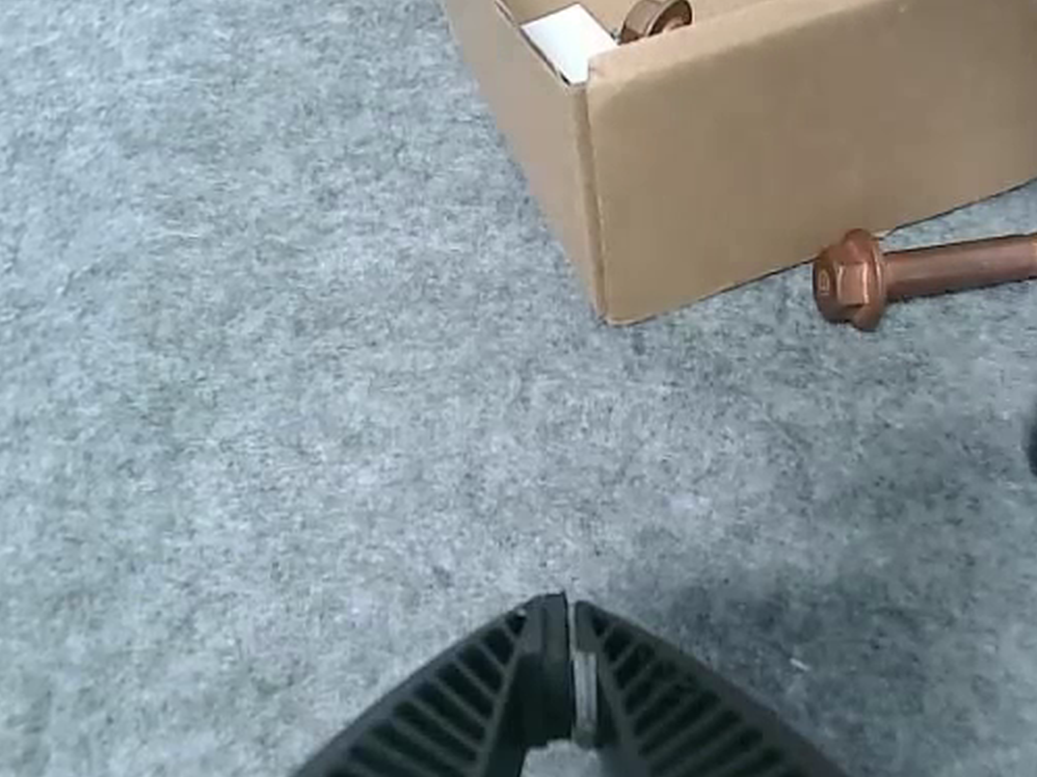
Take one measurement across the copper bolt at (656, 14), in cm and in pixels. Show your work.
True size ≈ 1.6 cm
Endpoints: (624, 24), (690, 5)
Size in the image = sqrt((690 - 624)^2 + (24 - 5)^2) = 69 px
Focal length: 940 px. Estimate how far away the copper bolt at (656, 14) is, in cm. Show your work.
Distance from the camera = focal length * true size / size in the image = 940 * 1.6 / 69 = 21.8 cm
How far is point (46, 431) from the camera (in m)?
0.20
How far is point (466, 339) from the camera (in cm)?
20.5
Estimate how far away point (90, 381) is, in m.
0.20
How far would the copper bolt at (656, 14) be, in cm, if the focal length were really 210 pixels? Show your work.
Distance from the camera = focal length * true size / size in the image = 210 * 1.6 / 69 = 4.9 cm
